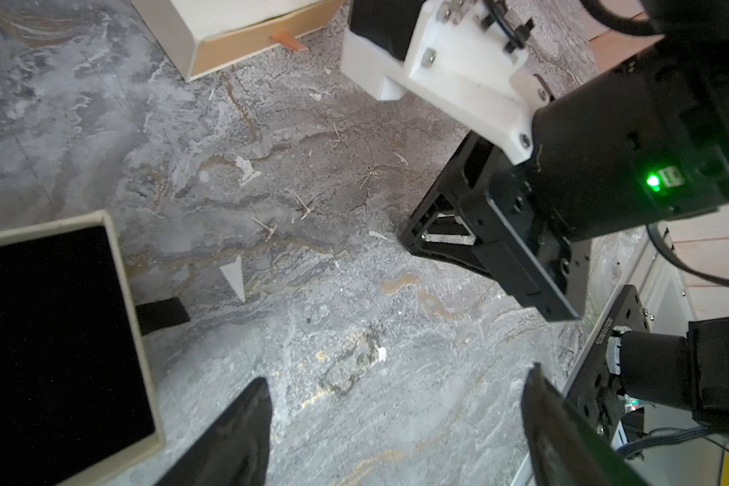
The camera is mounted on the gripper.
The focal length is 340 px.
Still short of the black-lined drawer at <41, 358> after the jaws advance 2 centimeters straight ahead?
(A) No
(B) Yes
(A)
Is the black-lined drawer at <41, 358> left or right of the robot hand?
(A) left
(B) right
(A)
